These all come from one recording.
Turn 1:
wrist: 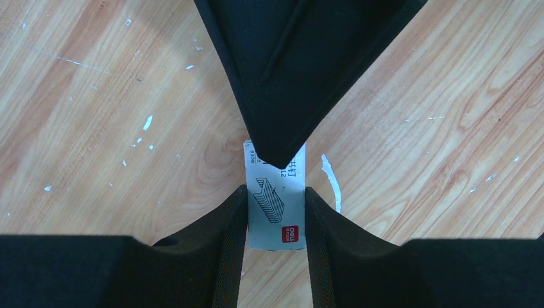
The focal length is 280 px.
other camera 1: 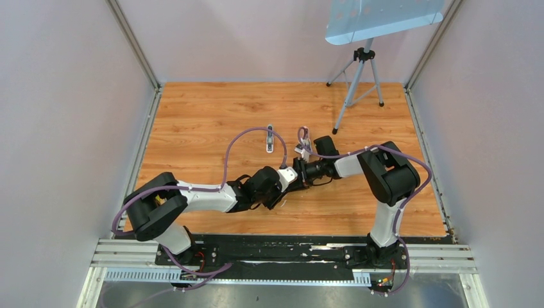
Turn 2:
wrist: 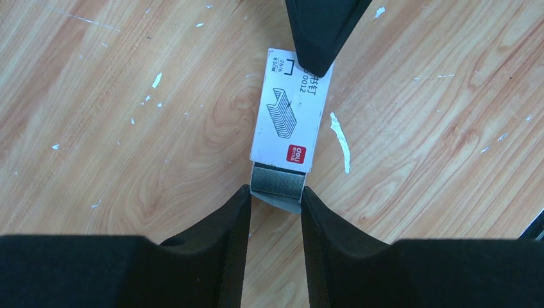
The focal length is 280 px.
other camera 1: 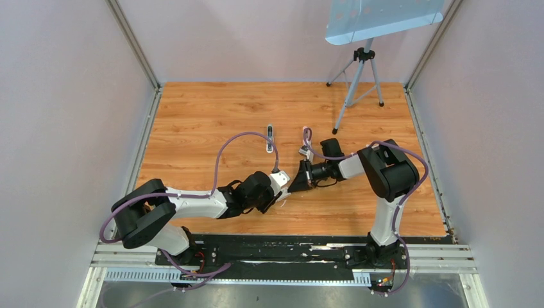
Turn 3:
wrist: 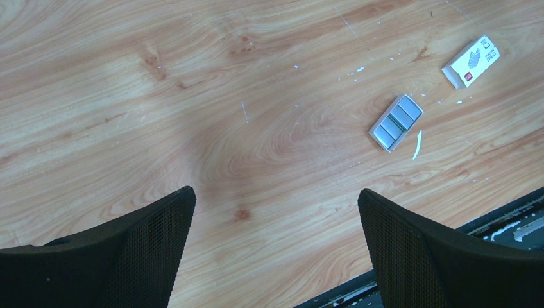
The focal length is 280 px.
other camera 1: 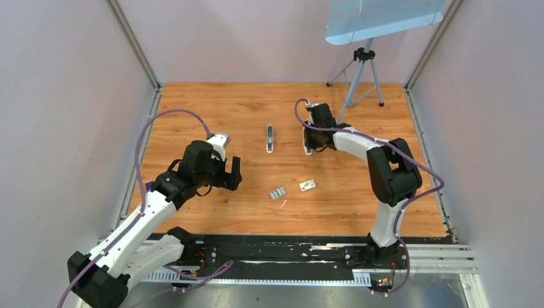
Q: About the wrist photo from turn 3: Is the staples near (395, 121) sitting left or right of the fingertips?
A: That's right.
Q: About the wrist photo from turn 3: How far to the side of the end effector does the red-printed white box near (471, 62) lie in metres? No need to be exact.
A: That's 0.21 m right.
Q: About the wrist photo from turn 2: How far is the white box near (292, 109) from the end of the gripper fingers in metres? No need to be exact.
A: Estimated at 0.05 m.
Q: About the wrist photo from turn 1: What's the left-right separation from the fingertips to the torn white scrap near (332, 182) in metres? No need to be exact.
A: Should be 0.03 m right.
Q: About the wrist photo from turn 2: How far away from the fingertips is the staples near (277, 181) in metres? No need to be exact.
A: Approximately 0.01 m.
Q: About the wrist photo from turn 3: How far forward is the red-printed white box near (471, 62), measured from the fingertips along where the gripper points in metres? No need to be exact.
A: That'd be 0.19 m.
